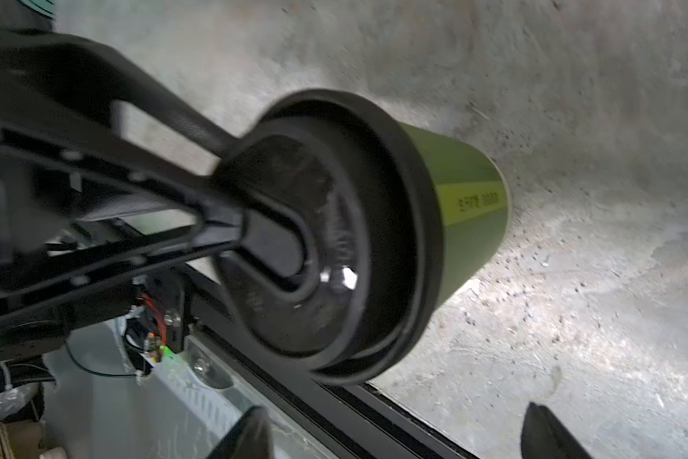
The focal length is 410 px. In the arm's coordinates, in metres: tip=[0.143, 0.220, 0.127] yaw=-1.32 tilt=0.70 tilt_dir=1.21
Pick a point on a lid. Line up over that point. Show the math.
Lid: at (363, 316)
Where the gripper would land: (540, 286)
Offset right in the image ~ -0.013 m
Offset up in the image ~ 0.021 m (measured parallel to the ground, though from here the point appears below the landing spot)
Image right, in the arm's axes = (cos(yaw), sin(yaw)) = (cos(-1.32), sin(-1.32)) = (0.248, -0.969)
Image up, in the arm's axes = (-sin(yaw), cos(yaw)) = (0.969, 0.248)
Move = offset right * image right + offset up * image up = -0.013 * (0.248, -0.969) + 0.021 * (0.969, 0.248) = (0.017, 0.018) m
Goal = tip + move = (0.143, 0.220) + (0.017, 0.018) = (0.160, 0.238) m
Distance to move = sqrt(0.017**2 + 0.018**2) = 0.025 m
Lined up to begin with (within 0.02 m)? 0.025 >= 0.02, so no
